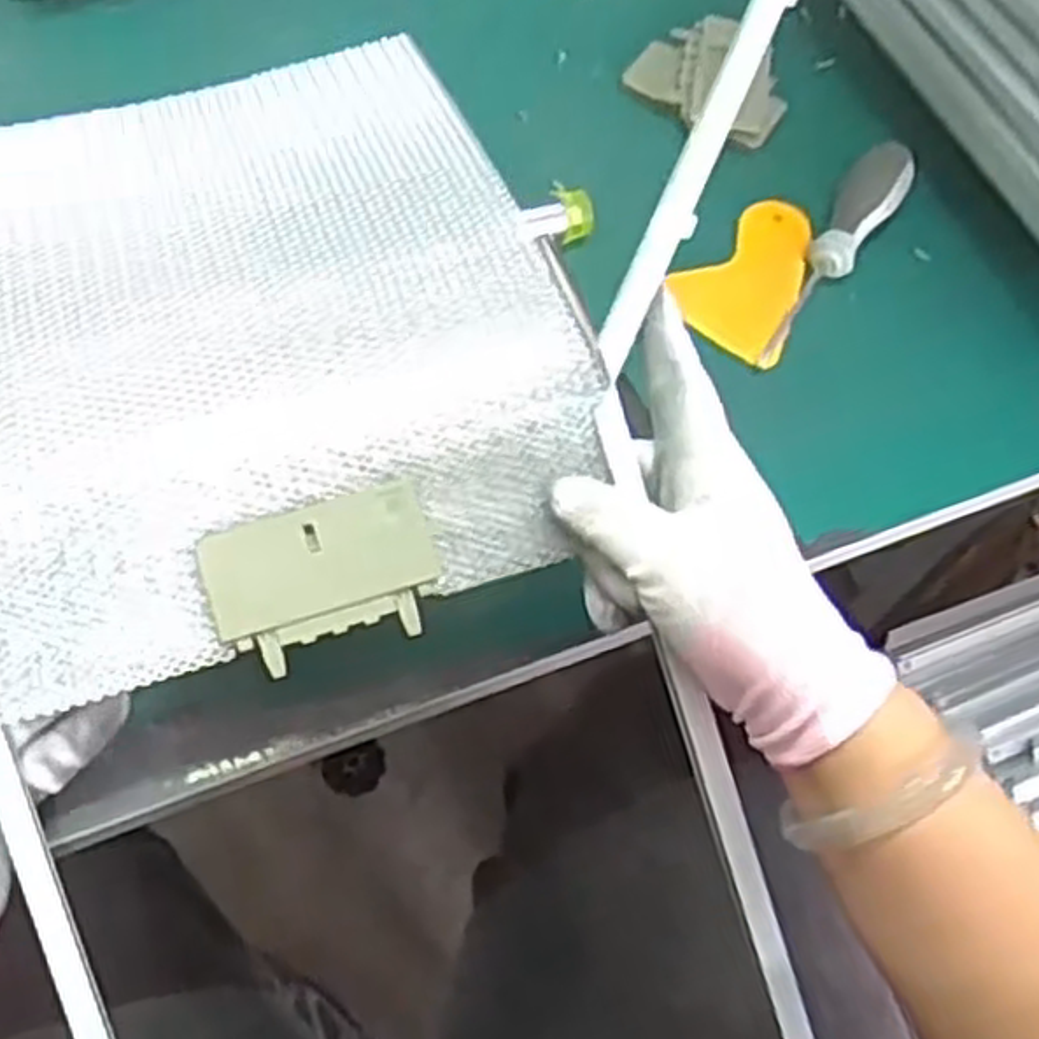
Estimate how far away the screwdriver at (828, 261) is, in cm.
59.1
